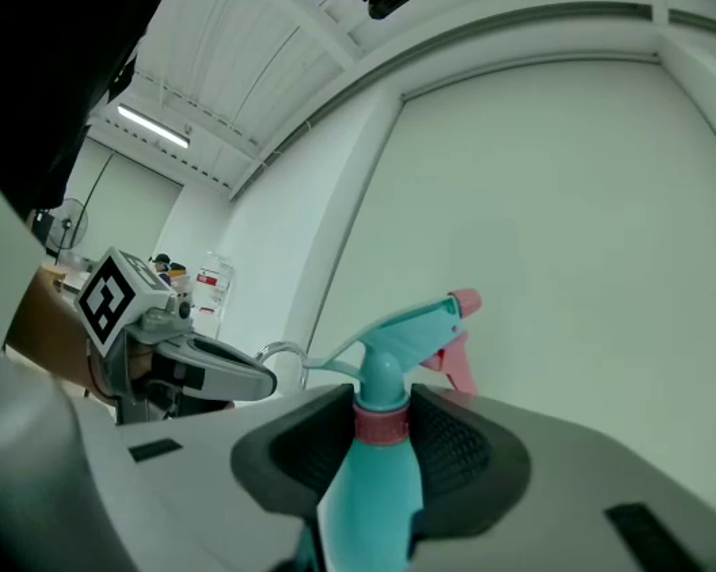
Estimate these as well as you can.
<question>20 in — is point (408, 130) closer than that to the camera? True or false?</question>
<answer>false</answer>
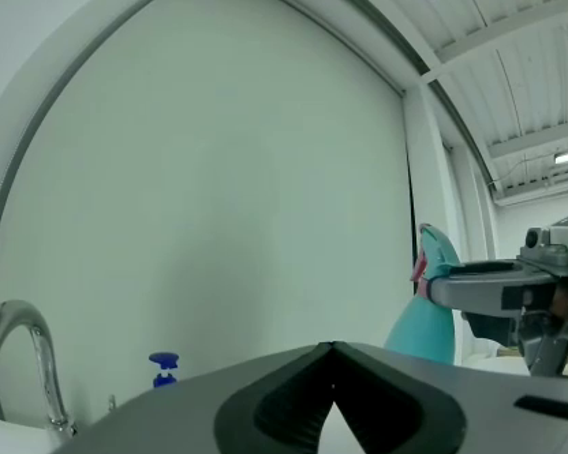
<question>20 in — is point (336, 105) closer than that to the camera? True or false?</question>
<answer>false</answer>
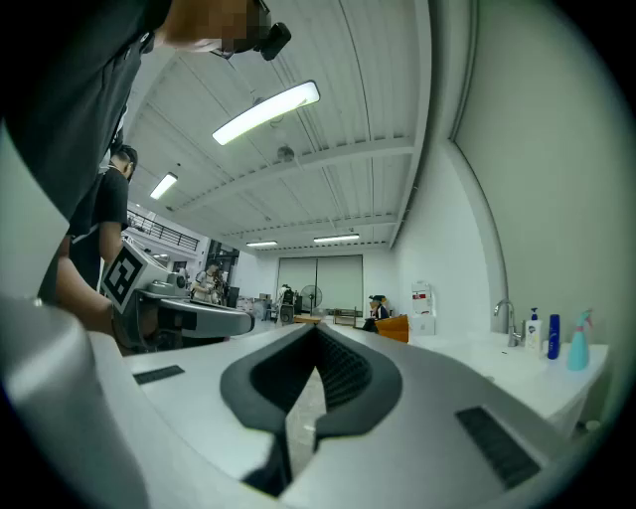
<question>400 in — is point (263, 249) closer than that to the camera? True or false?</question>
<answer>true</answer>
